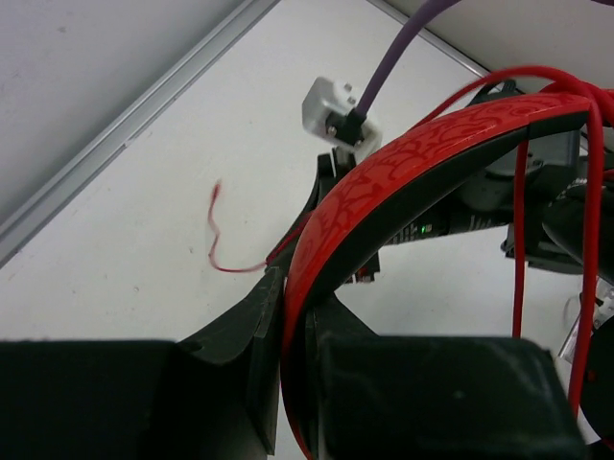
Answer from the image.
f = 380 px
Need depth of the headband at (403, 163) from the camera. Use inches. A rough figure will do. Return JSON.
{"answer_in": 4}
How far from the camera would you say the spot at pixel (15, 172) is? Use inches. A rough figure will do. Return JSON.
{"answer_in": 20}
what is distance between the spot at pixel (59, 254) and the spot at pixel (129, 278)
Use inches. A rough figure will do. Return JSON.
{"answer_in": 4}
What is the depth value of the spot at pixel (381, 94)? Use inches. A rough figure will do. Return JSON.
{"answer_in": 25}
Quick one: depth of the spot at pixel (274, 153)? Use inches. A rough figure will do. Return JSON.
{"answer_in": 23}
